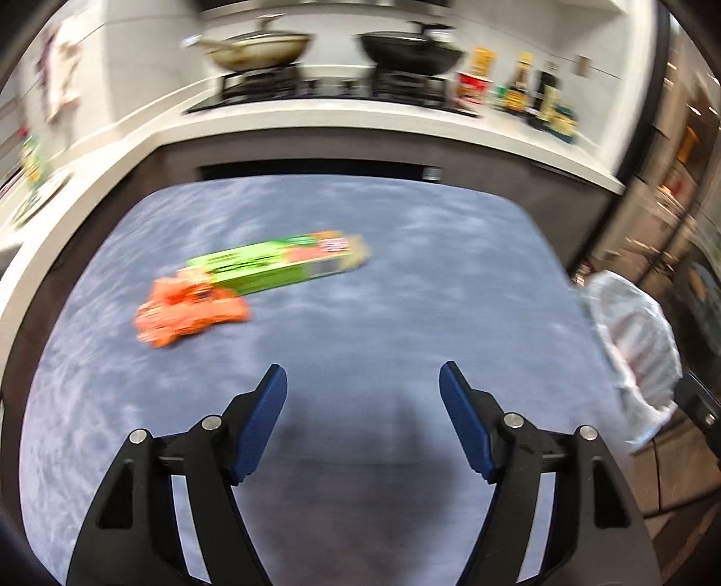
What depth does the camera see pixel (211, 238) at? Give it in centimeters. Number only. 29.6
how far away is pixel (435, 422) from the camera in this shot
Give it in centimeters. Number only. 18.1
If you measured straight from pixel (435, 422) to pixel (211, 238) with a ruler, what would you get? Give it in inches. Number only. 12.1
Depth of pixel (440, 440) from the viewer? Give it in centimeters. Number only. 17.3
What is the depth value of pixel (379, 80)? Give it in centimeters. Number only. 59.0
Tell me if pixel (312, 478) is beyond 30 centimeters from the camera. no
